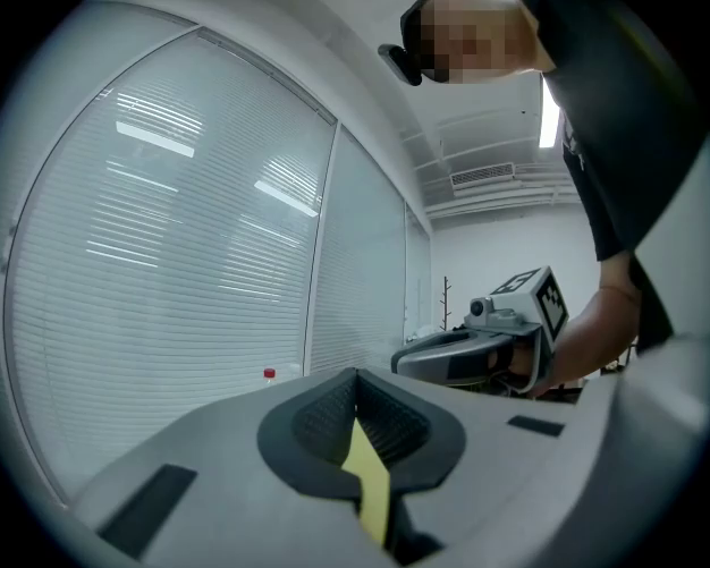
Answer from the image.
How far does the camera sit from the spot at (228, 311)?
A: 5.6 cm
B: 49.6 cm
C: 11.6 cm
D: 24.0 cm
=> B: 49.6 cm
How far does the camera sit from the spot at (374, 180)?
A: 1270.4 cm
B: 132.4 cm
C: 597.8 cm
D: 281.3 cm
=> B: 132.4 cm
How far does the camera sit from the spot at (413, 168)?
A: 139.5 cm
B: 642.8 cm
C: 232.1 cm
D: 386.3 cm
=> C: 232.1 cm
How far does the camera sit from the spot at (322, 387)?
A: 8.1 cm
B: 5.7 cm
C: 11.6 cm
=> A: 8.1 cm
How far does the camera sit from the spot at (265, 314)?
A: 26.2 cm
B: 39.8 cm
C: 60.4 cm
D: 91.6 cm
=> C: 60.4 cm
